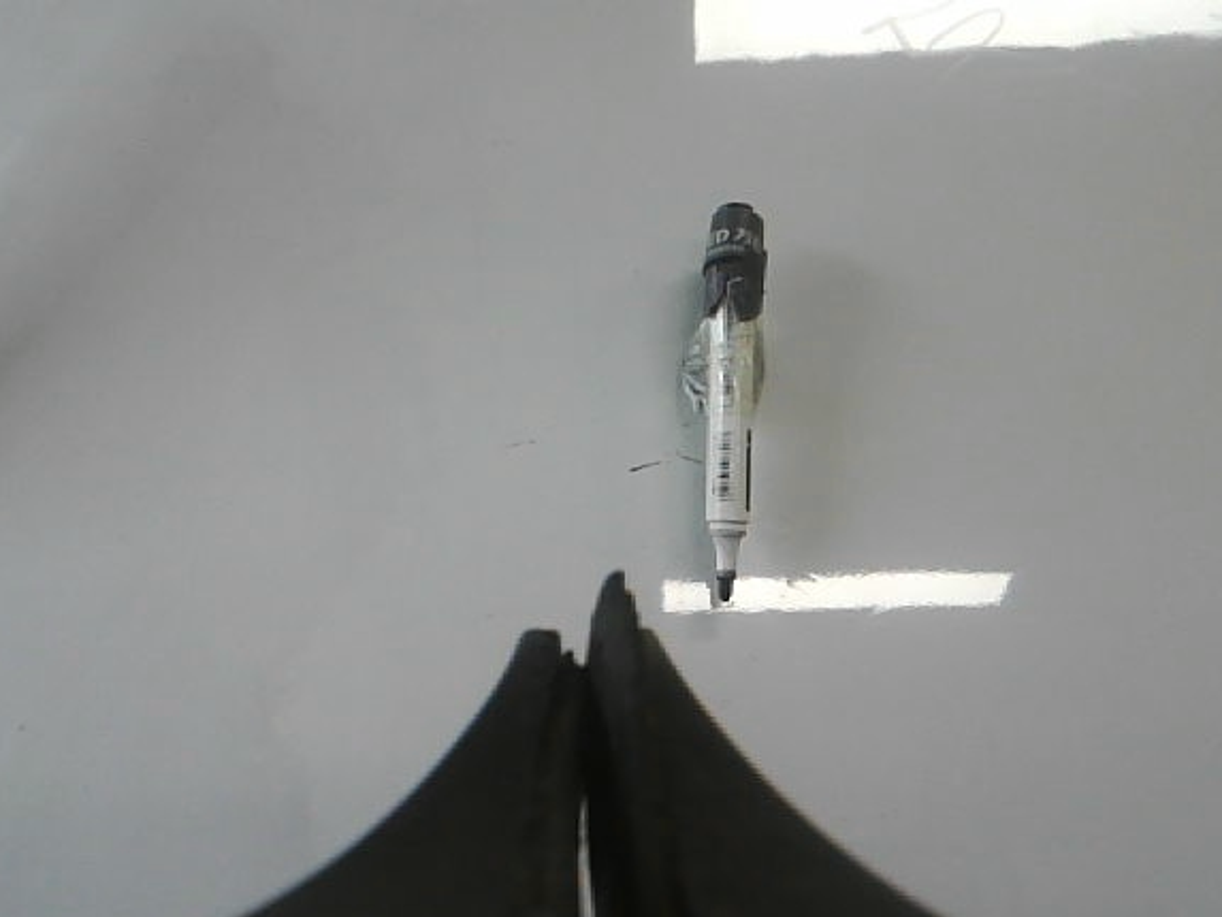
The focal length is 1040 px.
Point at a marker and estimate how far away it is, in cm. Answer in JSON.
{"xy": [730, 395], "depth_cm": 35.3}
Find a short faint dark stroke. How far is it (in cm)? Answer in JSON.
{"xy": [647, 465], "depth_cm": 37.4}
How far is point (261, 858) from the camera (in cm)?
34.9
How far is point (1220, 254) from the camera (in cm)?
38.8
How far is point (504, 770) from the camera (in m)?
0.09
